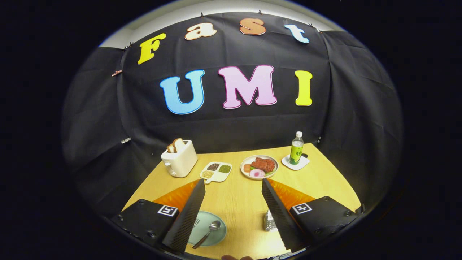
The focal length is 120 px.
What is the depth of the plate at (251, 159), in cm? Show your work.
Actual size ≈ 20.8 cm
Edges: (240, 167), (278, 167)
Size in pixels = 278 − 240 = 38 px
Distance from the camera = focal length × actual size / size in pixels = 120 × 20.8 / 38 = 65.7 cm
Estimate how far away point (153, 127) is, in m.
0.800
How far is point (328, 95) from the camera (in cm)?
66.7
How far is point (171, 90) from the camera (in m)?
0.665
